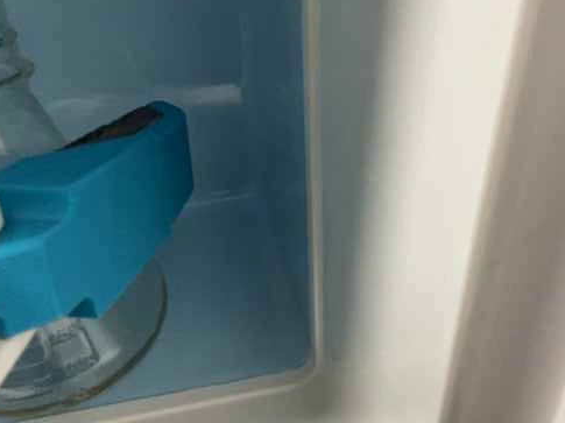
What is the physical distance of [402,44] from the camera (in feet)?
0.249

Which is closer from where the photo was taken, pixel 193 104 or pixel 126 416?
pixel 126 416

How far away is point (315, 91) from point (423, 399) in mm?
78

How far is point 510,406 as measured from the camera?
0.266 feet

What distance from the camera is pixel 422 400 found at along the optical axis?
0.091 meters

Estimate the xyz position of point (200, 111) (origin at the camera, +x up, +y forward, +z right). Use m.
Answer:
(0.051, 0.260, -0.041)

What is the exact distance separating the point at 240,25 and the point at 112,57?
61mm

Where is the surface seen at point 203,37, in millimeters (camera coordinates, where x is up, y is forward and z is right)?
(81, 240, -37)

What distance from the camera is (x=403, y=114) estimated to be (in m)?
0.080

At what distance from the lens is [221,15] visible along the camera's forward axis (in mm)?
237

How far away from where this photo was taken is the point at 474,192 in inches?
2.46

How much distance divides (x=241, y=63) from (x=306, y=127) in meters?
0.119

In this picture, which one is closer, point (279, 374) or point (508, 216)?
point (508, 216)

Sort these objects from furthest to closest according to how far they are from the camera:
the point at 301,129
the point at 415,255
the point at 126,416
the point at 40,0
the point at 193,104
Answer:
the point at 193,104 > the point at 40,0 > the point at 126,416 > the point at 301,129 > the point at 415,255

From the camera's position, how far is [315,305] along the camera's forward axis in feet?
0.560

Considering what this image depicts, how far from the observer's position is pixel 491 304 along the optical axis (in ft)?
0.232

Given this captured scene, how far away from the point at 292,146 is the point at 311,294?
0.169 feet

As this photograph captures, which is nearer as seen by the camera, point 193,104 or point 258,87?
point 258,87

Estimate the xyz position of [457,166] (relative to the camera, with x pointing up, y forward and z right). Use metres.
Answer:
(0.006, 0.066, 0.023)

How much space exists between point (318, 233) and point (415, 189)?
7.7 centimetres

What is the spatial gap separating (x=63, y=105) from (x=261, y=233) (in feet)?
0.366

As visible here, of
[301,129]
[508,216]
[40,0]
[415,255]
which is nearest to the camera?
[508,216]

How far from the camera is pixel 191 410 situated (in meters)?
0.179
